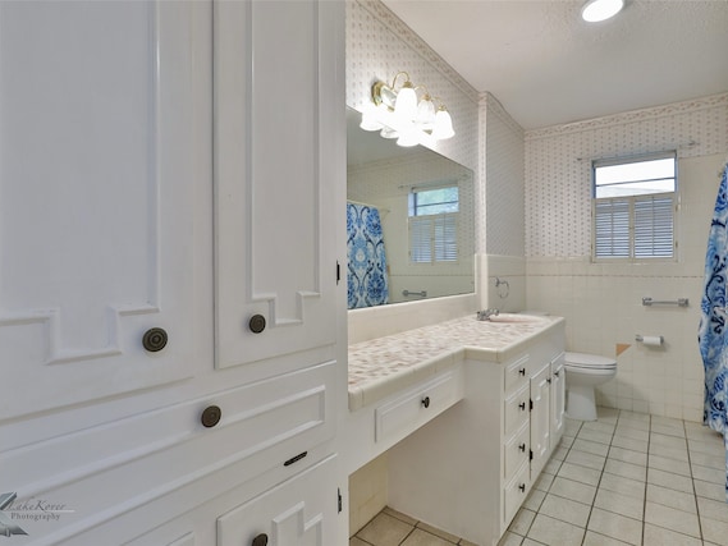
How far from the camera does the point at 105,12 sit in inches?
21.3

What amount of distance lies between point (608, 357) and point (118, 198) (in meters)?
3.52

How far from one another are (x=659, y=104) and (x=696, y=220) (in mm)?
923

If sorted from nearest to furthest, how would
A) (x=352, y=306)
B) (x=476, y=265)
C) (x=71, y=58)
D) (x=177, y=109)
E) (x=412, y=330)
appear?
(x=71, y=58) < (x=177, y=109) < (x=352, y=306) < (x=412, y=330) < (x=476, y=265)

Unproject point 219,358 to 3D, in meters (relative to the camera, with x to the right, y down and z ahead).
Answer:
(-0.25, 0.15, 0.68)

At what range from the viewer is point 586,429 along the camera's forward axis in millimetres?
2730

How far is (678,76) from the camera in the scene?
8.00 ft

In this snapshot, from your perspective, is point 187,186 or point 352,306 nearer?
point 187,186

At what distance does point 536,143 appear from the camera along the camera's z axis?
3389mm

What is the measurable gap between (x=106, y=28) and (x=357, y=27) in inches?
58.2

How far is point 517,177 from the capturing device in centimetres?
328

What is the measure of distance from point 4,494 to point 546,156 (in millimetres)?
3752

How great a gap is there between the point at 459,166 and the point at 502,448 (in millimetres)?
1685

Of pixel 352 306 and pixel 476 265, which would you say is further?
pixel 476 265

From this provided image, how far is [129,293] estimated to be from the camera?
1.87 ft

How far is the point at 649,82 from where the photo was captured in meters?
2.53

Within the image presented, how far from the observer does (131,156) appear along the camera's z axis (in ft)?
1.87

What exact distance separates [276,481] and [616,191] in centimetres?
338

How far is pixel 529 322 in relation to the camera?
89.9 inches

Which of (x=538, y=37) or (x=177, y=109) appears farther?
(x=538, y=37)

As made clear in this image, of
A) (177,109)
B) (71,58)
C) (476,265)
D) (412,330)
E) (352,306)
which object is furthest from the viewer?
(476,265)

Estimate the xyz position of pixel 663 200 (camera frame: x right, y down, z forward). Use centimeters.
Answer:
(231, -56, 289)

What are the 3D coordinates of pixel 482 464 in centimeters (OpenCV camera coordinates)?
(50, 80, 159)
